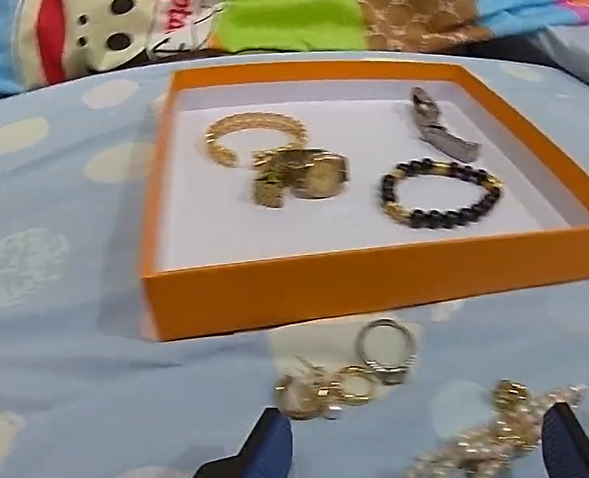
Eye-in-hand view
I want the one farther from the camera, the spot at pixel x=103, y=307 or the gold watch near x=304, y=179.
the gold watch near x=304, y=179

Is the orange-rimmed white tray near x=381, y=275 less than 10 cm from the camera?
no

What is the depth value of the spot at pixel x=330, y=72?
33.1 cm

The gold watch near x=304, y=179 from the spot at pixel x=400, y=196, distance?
5.1 cm

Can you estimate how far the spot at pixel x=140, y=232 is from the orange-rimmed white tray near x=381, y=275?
11.9 cm

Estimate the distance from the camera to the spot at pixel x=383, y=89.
34.3 cm

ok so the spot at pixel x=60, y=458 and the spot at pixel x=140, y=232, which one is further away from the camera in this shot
the spot at pixel x=140, y=232

